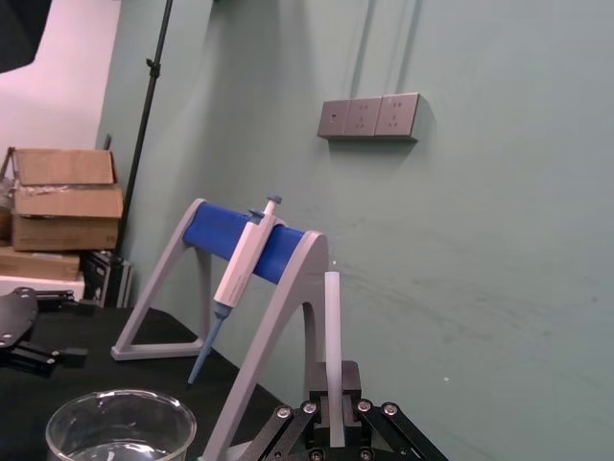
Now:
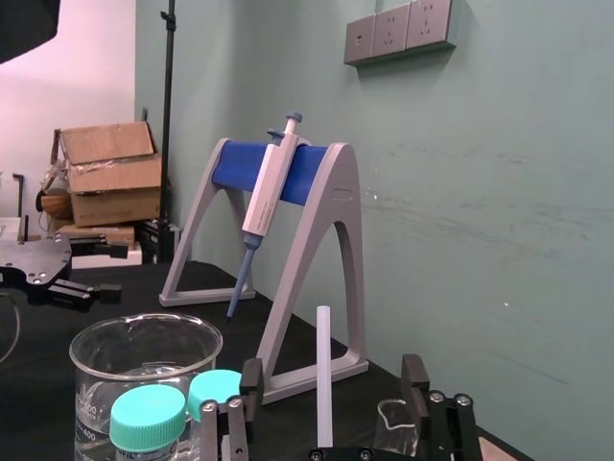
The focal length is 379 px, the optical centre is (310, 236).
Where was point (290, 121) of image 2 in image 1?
[270, 202]
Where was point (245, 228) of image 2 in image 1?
[217, 298]
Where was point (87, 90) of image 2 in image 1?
[50, 109]
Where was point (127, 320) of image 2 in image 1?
[99, 395]
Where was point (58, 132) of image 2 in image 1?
[12, 150]
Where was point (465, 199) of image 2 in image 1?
[417, 277]
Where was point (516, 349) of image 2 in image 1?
[453, 423]
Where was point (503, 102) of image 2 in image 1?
[454, 196]
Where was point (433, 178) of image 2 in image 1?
[389, 253]
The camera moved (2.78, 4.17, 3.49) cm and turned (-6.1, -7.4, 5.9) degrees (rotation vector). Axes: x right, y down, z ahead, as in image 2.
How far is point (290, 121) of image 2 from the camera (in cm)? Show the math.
Match in image 1: (270, 202)
Lens distortion: small
Without the rotation = (270, 202) rotated by (6.1, 7.4, -5.9) degrees = (313, 163)
Parallax in y = 163 - 121 = 42 px
Pixels from centre = 163 - 236 = -73 px
Depth = (focal length · move down - pixels from centre · move ahead) / parallax = (379 · 4.17 - (-73) · 3.49) / 42 = (1580.43 - (-254.77)) / 42 = 1835.2 / 42 = 43.7 cm
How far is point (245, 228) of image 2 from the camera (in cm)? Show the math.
Match in image 1: (217, 298)
Lens distortion: small
Without the rotation = (217, 298) rotated by (6.1, 7.4, -5.9) degrees = (273, 263)
Parallax in y = 263 - 228 = 35 px
Pixels from centre = 263 - 236 = 27 px
Depth = (focal length · move down - pixels from centre · move ahead) / parallax = (379 · 4.17 - 27 · 3.49) / 35 = (1580.43 - 94.23) / 35 = 1486.2 / 35 = 42.5 cm
